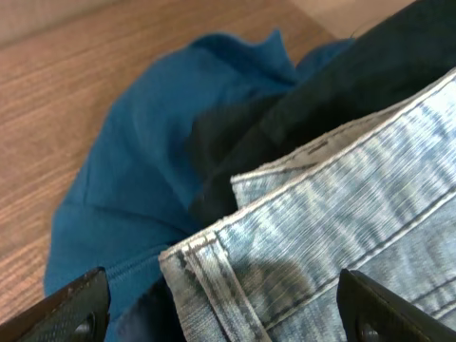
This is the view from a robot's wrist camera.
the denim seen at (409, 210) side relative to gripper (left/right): right
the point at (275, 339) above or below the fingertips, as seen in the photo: below
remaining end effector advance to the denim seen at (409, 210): 0.03 metres
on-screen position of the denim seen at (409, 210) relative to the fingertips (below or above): above
